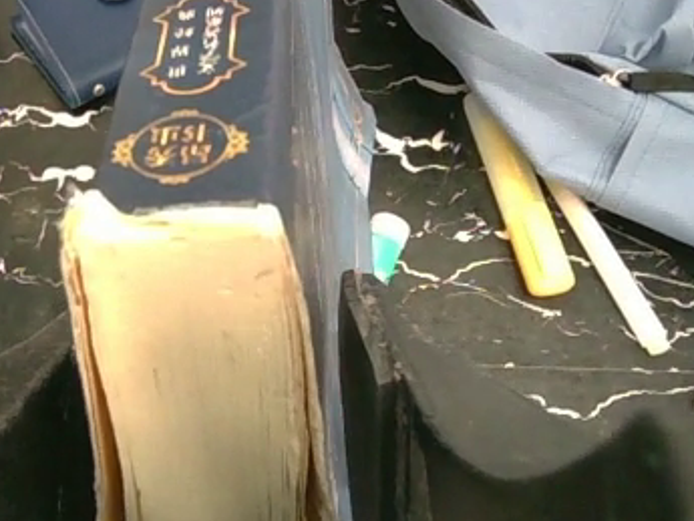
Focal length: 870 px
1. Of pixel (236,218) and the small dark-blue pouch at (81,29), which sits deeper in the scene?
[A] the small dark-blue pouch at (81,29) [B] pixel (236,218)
[A]
